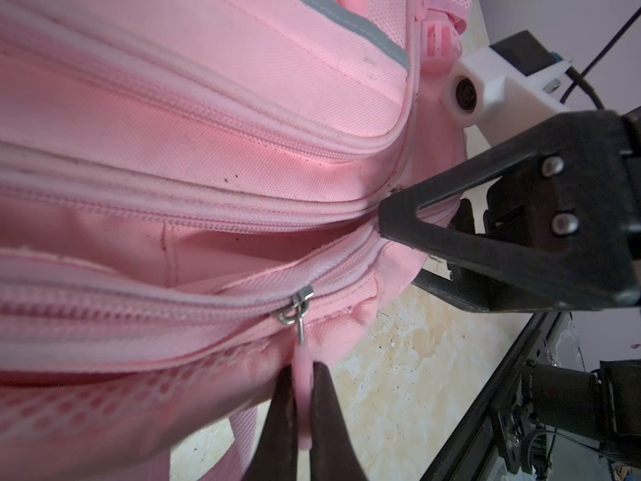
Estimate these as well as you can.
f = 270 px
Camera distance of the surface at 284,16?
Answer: approx. 91 millimeters
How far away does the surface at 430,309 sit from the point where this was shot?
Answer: approx. 271 millimeters
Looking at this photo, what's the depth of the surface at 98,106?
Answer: approx. 62 millimeters
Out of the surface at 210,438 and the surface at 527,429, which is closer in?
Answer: the surface at 210,438
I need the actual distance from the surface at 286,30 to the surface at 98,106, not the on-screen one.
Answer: approx. 65 millimeters
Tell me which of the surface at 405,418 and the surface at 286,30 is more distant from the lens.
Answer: the surface at 405,418
